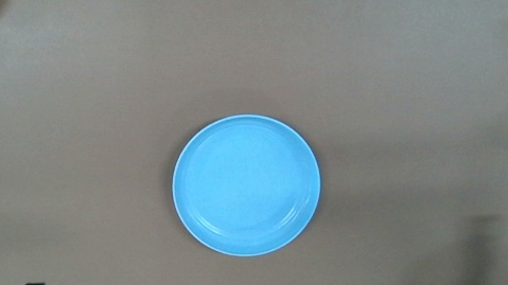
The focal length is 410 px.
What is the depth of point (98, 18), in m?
0.530
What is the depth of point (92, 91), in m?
0.549
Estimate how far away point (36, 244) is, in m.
0.592
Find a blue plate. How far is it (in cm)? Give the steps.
Location: (246, 181)
Opposite edges: (173, 185), (319, 185)
Size in the image = 319 - 173 = 146 px
Actual size ≈ 19.8 cm
Distance from the camera = focal length * actual size / size in the image = 410 * 19.8 / 146 = 55.6 cm
